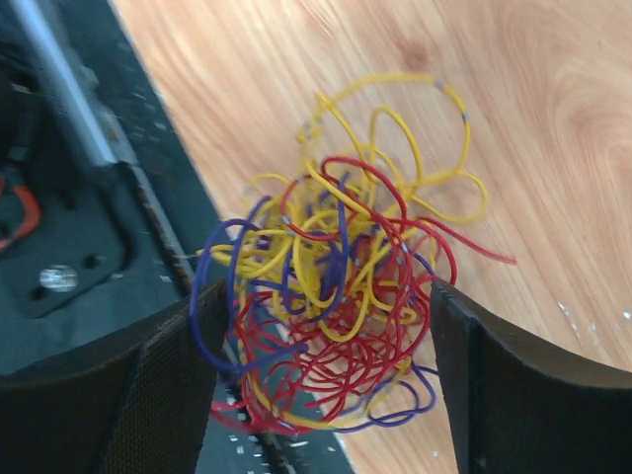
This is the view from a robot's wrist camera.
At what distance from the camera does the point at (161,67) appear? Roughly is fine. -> About 8 inches from the camera.
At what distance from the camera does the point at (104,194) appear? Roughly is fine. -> About 9 inches from the camera.
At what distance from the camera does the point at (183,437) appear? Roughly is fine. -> About 4 inches from the camera.
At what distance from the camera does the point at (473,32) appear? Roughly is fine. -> About 7 inches from the camera.
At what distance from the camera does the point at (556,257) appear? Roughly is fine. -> About 7 inches from the camera.
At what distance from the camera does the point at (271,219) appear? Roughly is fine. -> About 8 inches from the camera.
